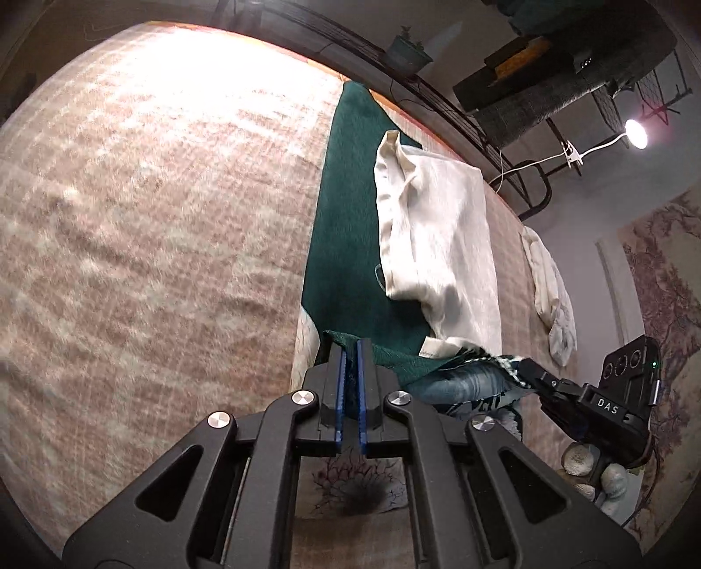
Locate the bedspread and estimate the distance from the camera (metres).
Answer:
(154, 219), 0.130 metres

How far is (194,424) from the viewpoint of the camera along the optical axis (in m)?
0.107

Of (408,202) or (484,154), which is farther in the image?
(484,154)

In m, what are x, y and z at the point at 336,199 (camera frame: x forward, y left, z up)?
(0.206, 0.011, 0.061)

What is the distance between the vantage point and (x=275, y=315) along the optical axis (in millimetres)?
154

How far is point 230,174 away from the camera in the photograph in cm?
16.8

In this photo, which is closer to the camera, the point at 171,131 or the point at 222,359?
the point at 222,359

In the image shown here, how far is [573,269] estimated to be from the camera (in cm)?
101.8

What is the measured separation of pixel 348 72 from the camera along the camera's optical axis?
0.925 meters

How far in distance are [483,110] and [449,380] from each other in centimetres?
82.9

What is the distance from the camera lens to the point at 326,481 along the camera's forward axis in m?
0.129

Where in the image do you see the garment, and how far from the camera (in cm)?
(351, 245), 19.9 cm

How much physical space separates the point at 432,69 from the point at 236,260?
4.396 ft

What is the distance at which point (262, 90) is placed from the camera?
0.213 meters

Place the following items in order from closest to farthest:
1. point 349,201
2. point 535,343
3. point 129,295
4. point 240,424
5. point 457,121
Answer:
point 240,424 < point 129,295 < point 349,201 < point 535,343 < point 457,121

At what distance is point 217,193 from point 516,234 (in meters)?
0.498

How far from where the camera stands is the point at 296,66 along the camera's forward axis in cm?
26.1

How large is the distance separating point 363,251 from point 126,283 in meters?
0.164

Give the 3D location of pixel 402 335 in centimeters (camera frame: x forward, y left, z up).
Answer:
(19.6, -3.8, -4.3)
